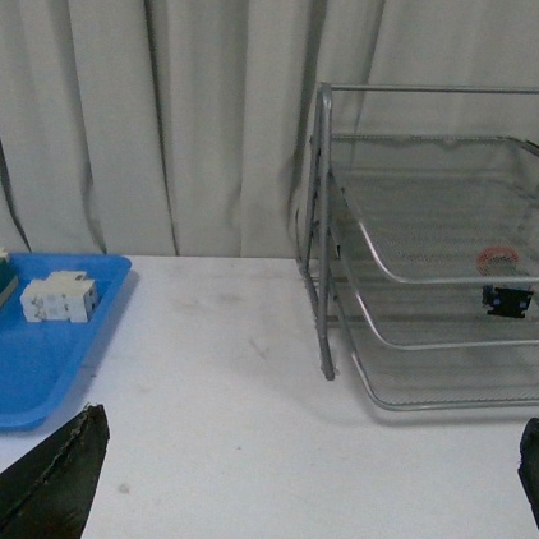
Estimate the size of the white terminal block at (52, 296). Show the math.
Real size ≈ 8.3 cm
Edges: (21, 296), (97, 296)
Size in pixels = 97 - 21 = 76 px
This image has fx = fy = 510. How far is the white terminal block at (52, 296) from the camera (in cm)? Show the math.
Distance = focal length * real size / size in pixels = 510 * 8.3 / 76 = 55.7 cm
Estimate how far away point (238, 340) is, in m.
0.580
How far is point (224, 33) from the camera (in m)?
0.576
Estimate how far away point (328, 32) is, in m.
0.565
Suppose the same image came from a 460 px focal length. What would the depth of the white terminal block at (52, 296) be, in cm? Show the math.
Distance = focal length * real size / size in pixels = 460 * 8.3 / 76 = 50.2 cm
